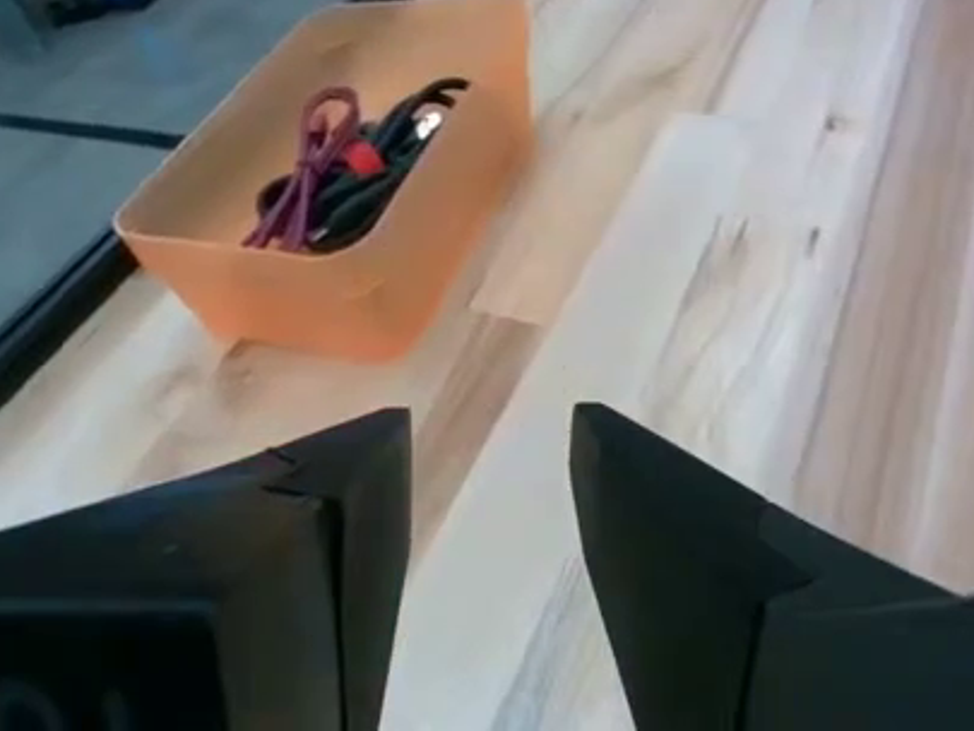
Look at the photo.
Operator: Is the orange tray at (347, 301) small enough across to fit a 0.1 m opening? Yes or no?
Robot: no
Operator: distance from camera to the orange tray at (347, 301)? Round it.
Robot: about 29 cm
